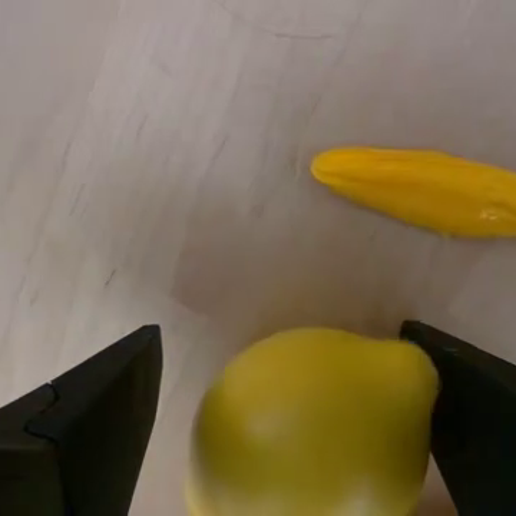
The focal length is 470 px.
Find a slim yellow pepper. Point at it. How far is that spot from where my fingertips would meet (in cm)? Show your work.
Where the fingertips would meet: at (272, 343), depth ≈ 11.0 cm
Slim yellow pepper: at (498, 204), depth ≈ 8.3 cm
Forward = object depth - fingertip depth = 8.3 - 11.0 = -2.7 cm
Right of the fingertips ≈ 3.8 cm
Down from the fingertips ≈ -3.0 cm
Straight-line distance = √(forward² + right² + down²) = √((-2.7)² + 3.8² + (-3.0)²) = 5.5 cm
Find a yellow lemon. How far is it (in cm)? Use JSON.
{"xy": [316, 420], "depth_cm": 8.0}
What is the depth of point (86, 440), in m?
0.070
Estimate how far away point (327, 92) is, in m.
0.090
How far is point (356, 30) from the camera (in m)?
0.086
